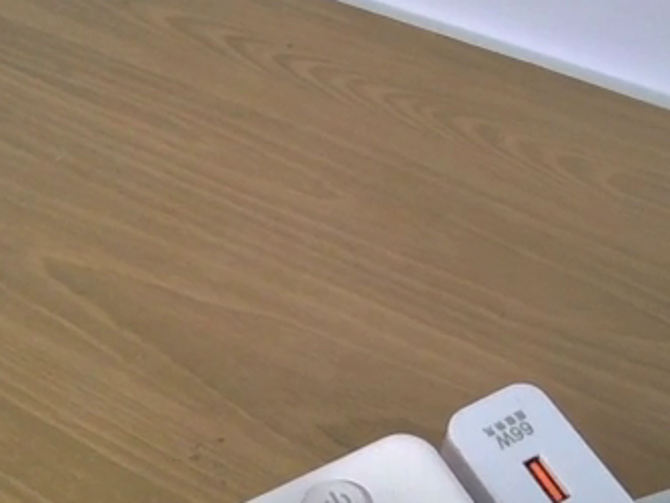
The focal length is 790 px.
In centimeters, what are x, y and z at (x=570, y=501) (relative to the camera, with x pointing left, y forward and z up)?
(-5.4, 17.7, -5.7)

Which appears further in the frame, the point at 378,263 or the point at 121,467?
the point at 378,263

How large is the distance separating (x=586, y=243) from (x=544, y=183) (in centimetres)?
3.8

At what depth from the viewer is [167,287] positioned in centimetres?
31.3

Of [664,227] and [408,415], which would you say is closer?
[408,415]

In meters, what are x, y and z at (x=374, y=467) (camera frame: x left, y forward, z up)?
(-0.009, 0.172, -0.048)

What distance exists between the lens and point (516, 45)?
45.4 cm

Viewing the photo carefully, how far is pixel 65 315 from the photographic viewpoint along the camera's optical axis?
11.84 inches

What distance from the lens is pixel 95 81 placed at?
395mm

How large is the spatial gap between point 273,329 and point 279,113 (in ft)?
0.418

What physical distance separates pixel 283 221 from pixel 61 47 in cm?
16.8

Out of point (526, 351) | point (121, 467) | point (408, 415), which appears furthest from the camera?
point (526, 351)

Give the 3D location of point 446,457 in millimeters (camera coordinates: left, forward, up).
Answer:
(-28, 193, -51)

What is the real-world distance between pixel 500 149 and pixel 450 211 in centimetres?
4.9

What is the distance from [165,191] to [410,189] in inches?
4.26

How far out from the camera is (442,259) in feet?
1.084

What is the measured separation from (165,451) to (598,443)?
6.04 inches

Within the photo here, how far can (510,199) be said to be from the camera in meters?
0.356

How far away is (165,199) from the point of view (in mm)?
344

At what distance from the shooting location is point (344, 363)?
294 mm

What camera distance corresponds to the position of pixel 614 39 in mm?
427

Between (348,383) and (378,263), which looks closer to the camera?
(348,383)

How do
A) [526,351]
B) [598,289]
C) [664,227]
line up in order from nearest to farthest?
[526,351] < [598,289] < [664,227]
